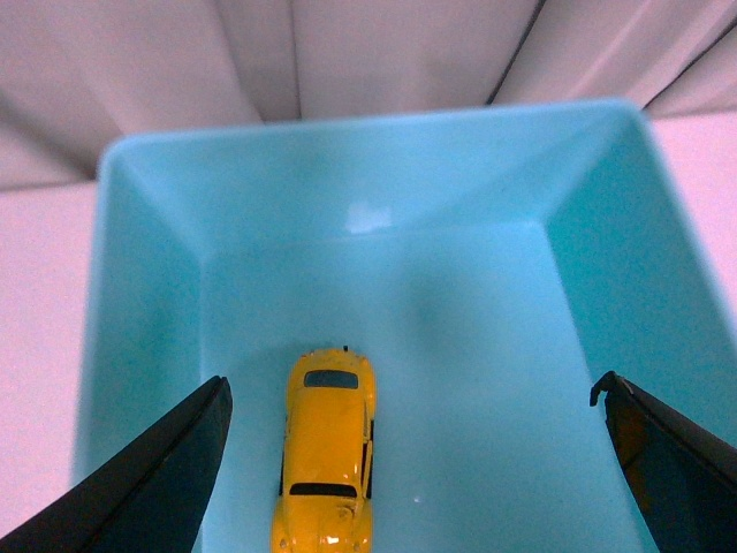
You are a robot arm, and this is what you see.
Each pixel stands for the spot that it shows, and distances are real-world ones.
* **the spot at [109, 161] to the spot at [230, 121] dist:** 83 mm
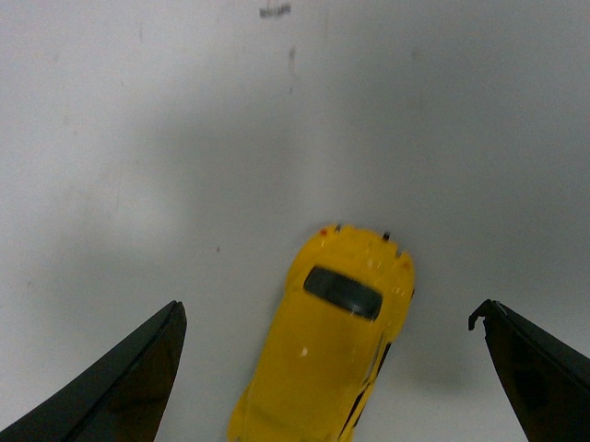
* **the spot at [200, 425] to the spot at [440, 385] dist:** 102 mm
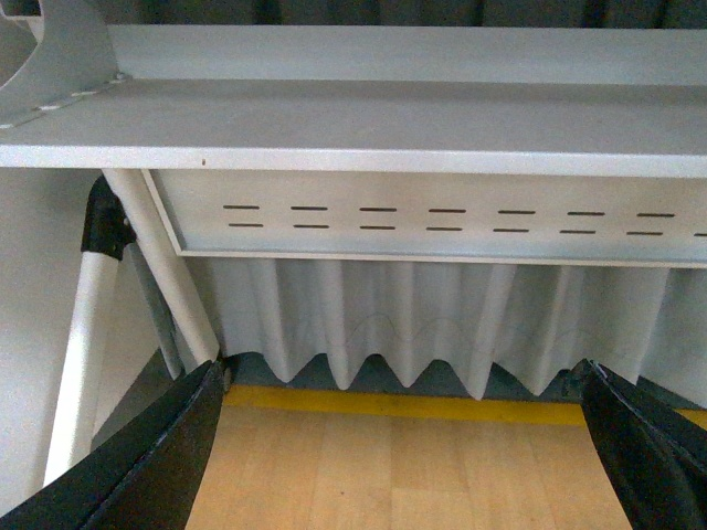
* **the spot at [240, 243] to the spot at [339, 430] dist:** 375 mm
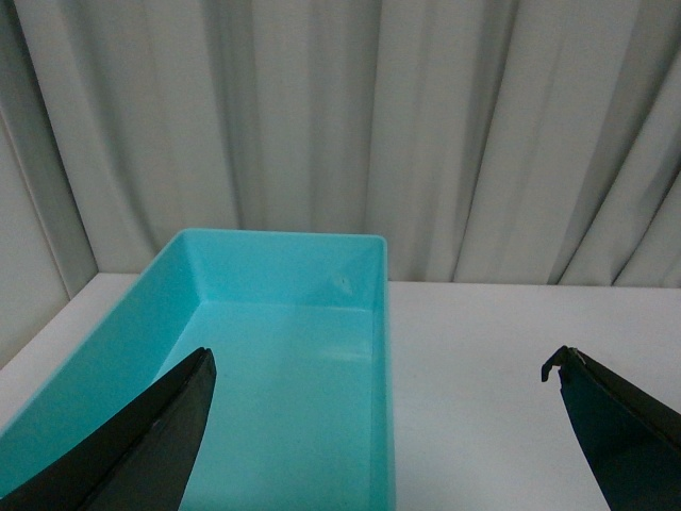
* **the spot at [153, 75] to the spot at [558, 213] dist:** 485 mm
